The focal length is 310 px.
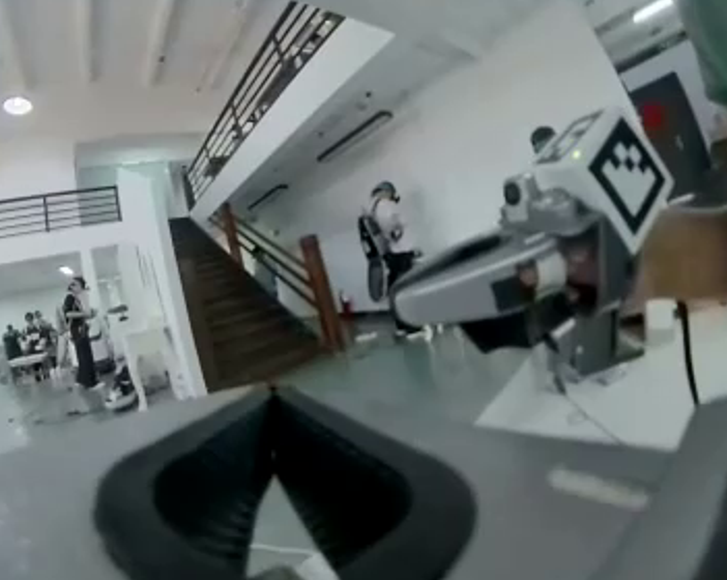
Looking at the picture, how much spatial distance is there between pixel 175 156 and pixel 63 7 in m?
4.317

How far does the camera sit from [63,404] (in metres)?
2.388

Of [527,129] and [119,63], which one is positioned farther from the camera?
[119,63]

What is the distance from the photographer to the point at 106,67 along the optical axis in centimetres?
388.4

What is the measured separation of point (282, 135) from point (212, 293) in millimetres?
2141

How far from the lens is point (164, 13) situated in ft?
11.011

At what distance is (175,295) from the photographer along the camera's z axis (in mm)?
2265

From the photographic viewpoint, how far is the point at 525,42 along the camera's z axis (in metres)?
2.442

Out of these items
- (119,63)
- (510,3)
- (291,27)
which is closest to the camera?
(510,3)

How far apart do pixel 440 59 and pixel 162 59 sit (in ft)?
17.561

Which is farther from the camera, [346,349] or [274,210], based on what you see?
[274,210]

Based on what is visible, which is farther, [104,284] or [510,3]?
[104,284]

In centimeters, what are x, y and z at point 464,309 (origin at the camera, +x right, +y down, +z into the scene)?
(6.3, 1.3, 20.3)

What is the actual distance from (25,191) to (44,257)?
144.3cm

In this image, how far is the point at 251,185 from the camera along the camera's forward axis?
4.412 m

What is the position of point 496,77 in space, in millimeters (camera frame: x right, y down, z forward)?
(1423, -1980, 2734)

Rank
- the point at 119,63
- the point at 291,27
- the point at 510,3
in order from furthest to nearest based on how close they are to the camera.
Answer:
1. the point at 119,63
2. the point at 291,27
3. the point at 510,3

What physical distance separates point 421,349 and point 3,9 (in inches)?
283.64

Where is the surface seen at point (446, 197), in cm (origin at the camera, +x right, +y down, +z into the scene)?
(94.3, -98.9, 349.3)

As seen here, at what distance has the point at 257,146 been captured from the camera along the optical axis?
336.1 centimetres

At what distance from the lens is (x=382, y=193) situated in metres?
3.321

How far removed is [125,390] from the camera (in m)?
2.462

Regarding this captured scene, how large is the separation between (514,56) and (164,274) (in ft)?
12.498
